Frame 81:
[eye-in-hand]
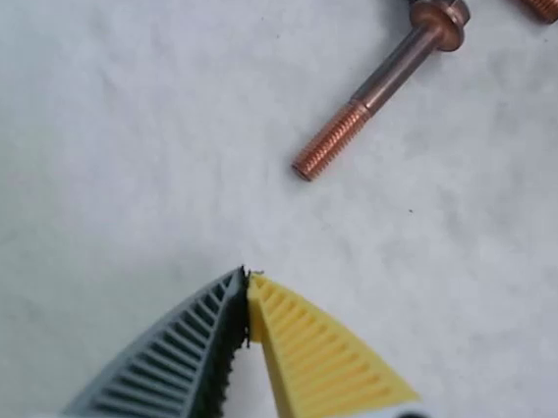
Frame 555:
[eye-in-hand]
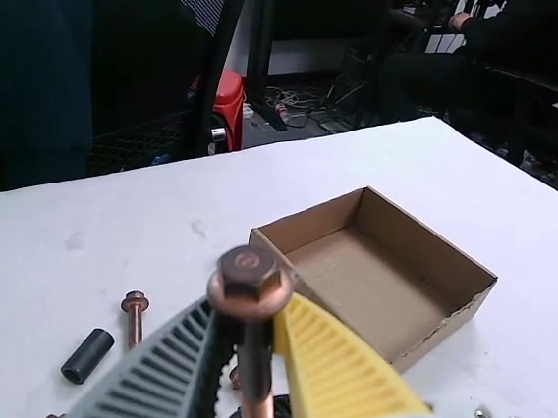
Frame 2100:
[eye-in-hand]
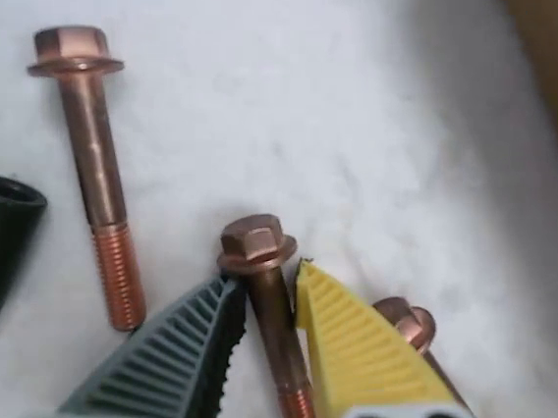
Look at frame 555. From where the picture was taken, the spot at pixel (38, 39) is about 17 in away.
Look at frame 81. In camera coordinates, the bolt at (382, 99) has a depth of 6 in.
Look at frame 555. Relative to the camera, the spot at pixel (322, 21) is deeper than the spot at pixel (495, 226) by 75 in.
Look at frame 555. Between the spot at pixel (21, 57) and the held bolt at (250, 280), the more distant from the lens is the spot at pixel (21, 57).
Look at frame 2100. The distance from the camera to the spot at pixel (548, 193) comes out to 5 in.
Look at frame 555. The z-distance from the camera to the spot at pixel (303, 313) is 4 in.
